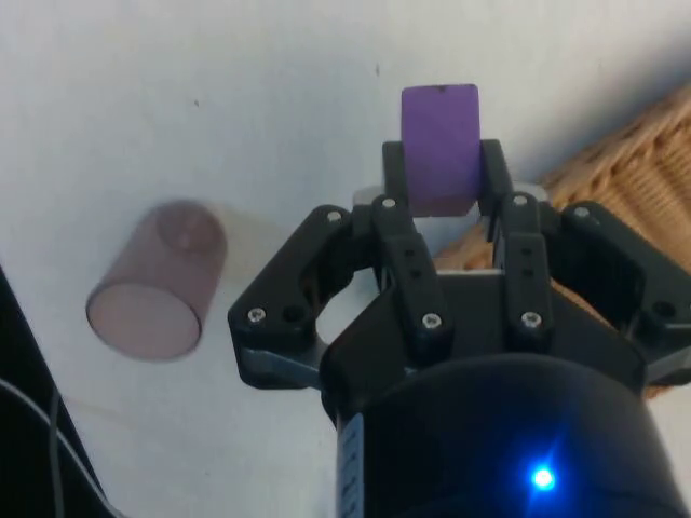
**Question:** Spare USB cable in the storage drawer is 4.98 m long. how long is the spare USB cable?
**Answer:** 4.98 m

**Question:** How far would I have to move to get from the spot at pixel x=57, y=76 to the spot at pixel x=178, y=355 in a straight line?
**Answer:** About 18.6 cm

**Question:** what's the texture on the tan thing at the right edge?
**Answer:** woven, like wicker

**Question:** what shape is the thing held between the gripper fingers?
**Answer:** rectangular block

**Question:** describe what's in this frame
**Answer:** A black robot gripper with a lit blue LED holds a purple block above a white surface, with a translucent purplish cup lying on the left and a tan woven basket on the right.

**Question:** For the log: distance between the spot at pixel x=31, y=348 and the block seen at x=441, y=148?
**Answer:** About 47.6 cm

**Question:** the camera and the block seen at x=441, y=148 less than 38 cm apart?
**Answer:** Yes

